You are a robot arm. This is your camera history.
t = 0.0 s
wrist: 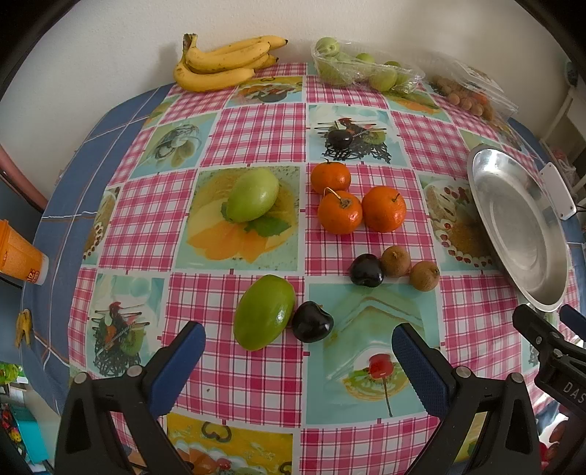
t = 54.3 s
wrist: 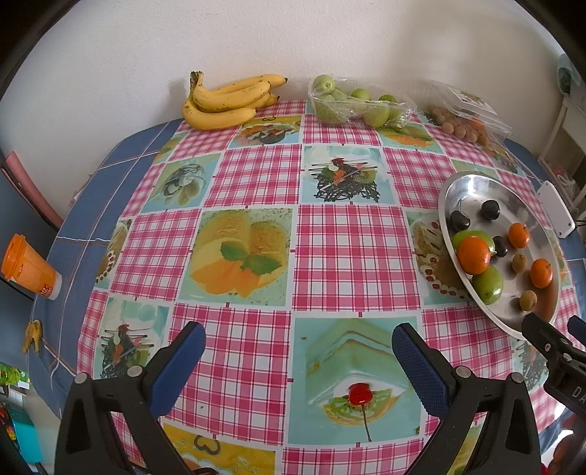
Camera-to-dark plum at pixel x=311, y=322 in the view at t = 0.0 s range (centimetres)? 14.6
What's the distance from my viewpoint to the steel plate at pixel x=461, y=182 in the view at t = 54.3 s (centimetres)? 22.4
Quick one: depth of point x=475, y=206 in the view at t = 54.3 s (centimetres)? 23.5
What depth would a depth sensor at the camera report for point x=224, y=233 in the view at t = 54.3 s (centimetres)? 24.1
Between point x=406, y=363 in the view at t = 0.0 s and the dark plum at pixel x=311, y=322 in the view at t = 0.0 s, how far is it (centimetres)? 7.2
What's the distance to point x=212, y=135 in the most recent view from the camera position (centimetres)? 35.9
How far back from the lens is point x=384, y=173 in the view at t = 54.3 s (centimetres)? 26.9
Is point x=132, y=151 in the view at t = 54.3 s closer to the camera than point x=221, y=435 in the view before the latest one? no
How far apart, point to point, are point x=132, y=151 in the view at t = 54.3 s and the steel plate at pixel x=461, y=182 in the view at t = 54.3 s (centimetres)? 66.2
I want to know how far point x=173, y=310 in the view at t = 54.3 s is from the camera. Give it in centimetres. 20.1
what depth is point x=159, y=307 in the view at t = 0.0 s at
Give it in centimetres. 17.1
